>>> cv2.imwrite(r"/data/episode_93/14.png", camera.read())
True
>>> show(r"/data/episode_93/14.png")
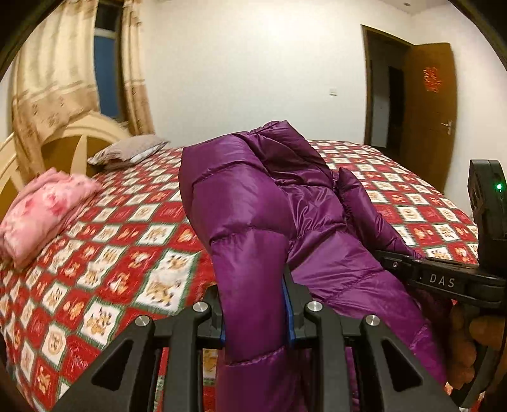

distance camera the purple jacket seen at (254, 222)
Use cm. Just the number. 10.3
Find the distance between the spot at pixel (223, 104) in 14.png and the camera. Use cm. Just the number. 183.2
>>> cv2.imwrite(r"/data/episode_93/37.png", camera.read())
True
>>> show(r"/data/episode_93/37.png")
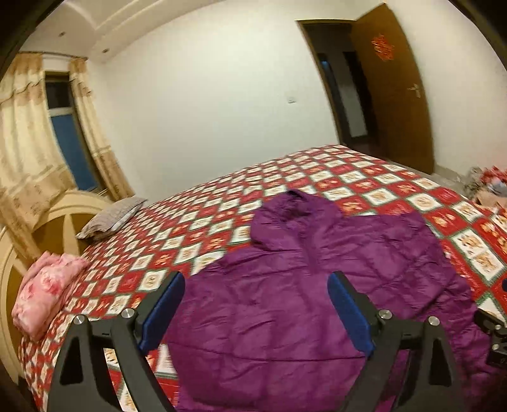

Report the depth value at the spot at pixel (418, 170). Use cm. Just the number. 170.3
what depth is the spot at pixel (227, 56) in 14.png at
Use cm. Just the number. 152.8
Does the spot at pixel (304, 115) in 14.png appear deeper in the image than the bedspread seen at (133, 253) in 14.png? yes
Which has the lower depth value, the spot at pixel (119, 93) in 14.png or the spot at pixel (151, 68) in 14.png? spot at pixel (119, 93) in 14.png
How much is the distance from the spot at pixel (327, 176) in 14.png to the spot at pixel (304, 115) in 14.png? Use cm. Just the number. 208.1
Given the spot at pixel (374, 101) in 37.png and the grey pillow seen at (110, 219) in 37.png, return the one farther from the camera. spot at pixel (374, 101) in 37.png
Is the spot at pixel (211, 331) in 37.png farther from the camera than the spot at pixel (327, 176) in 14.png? yes
